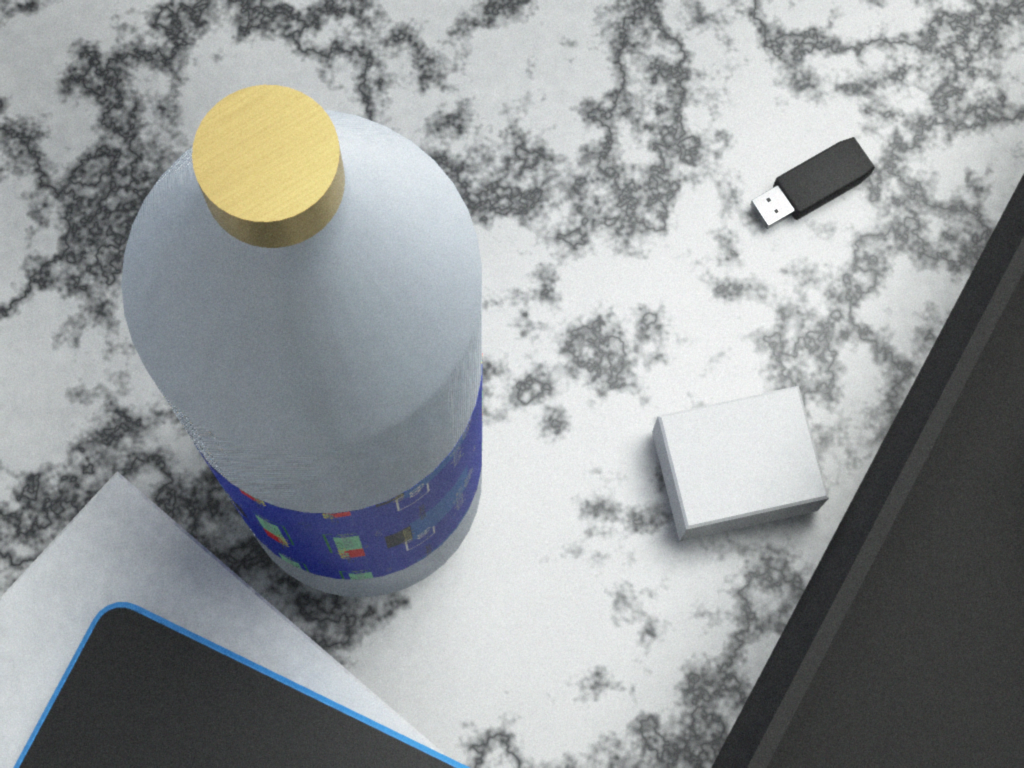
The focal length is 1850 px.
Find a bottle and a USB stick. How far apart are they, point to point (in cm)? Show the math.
Bottle: at (318, 335), depth ≈ 41.5 cm
USB stick: at (814, 183), depth ≈ 70.1 cm
Offset across the image ≈ 17.0 cm
Depth offset = 70.1 - 41.5 = 28.6 cm
Total distance = sqrt(offset across the image^2 + depth offset^2) = sqrt(17.0^2 + 28.6^2) = 33.3 cm
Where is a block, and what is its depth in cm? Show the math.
Position in the image: (739, 463)
Edge pixels: (664, 479), (814, 446)
Size in the image = sqrt((814 - 664)^2 + (479 - 446)^2) = 154 px
Real size ≈ 5.4 cm
Distance from the camera = focal length * real size / size in the image = 1850 * 5.4 / 154 = 64.9 cm
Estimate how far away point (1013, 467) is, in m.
0.68
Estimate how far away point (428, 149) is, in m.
0.71
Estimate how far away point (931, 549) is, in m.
0.67
